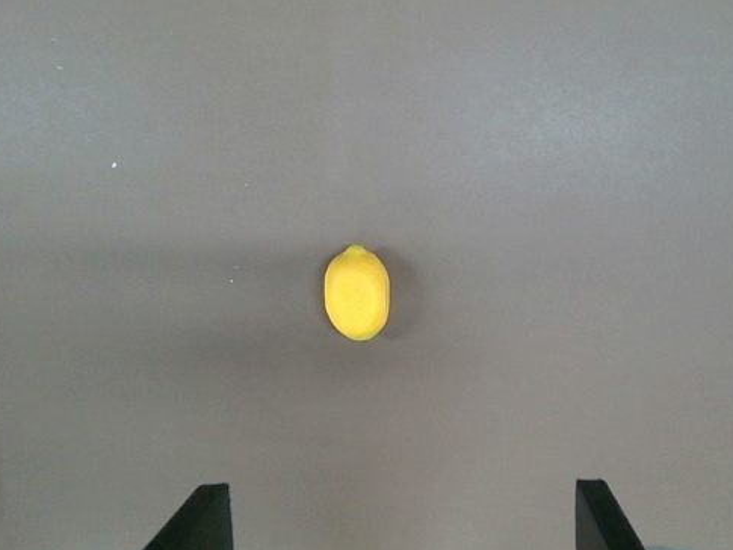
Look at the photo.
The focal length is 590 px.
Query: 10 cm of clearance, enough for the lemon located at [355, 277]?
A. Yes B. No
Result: A
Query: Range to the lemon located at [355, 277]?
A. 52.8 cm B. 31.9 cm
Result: A
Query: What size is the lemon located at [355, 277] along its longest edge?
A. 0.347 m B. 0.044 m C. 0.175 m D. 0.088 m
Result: D
